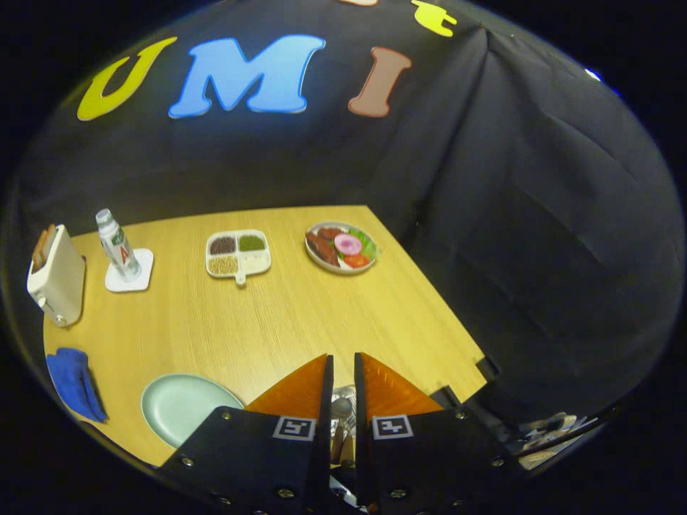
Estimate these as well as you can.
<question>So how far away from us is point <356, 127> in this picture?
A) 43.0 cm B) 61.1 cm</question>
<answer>B</answer>
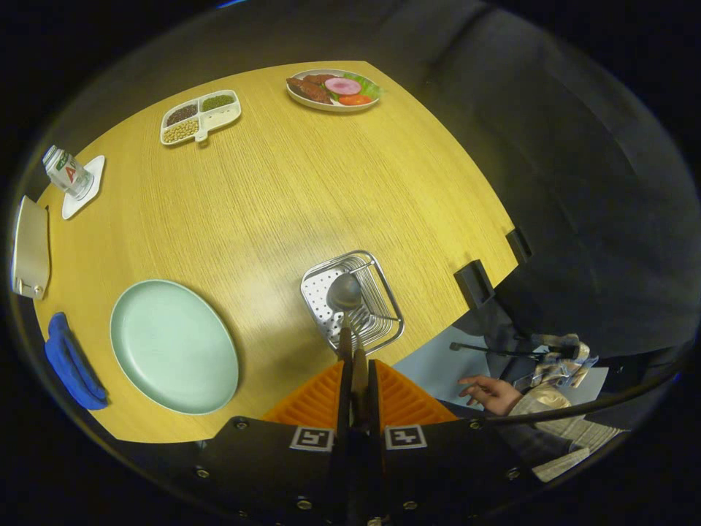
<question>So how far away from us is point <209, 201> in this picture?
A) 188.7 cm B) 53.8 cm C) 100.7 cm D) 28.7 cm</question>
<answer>D</answer>
